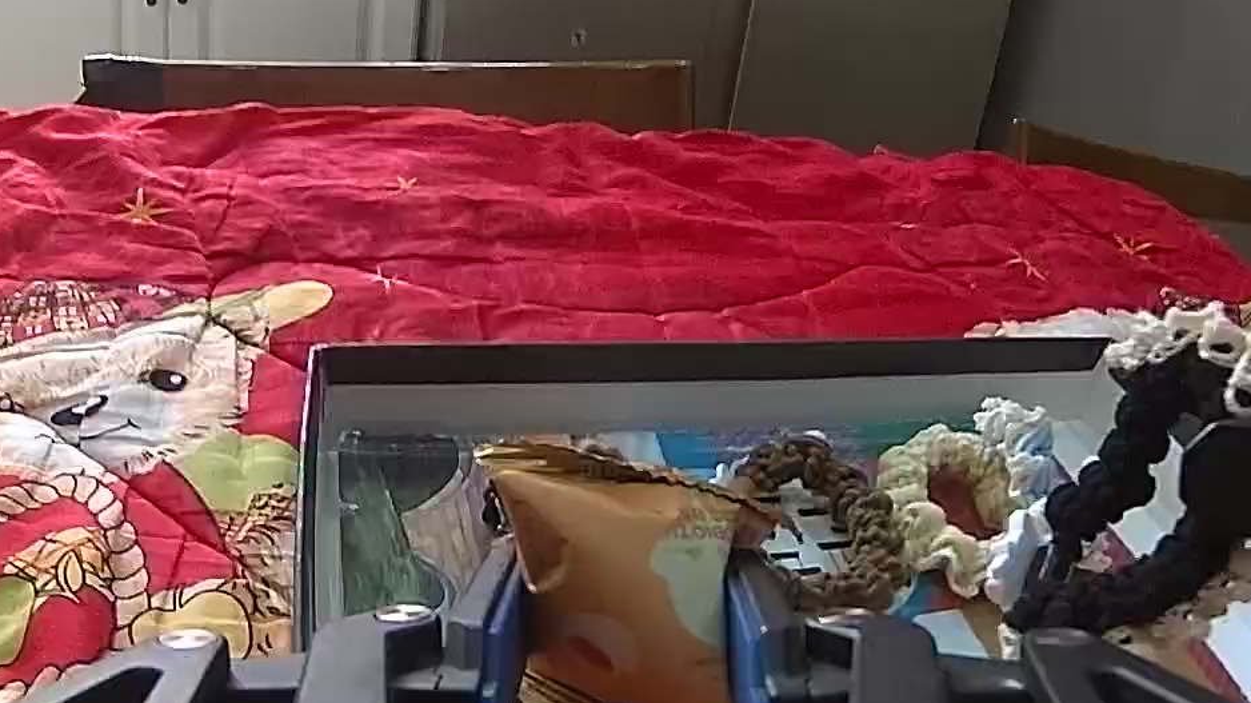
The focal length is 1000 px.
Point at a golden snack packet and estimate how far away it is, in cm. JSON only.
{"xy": [620, 546], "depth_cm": 13.7}
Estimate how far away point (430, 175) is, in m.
0.498
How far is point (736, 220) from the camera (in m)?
0.519
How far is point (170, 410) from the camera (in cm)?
31.3
